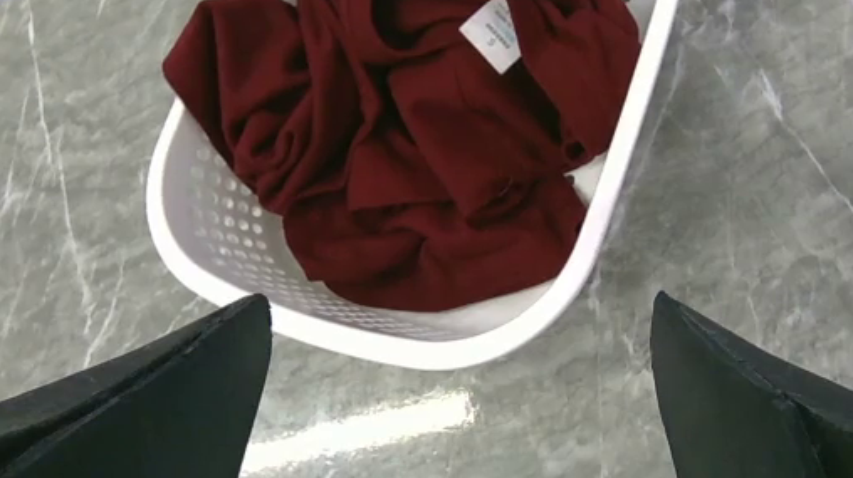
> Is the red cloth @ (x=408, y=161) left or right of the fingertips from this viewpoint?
left
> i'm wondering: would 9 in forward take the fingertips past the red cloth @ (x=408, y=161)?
yep
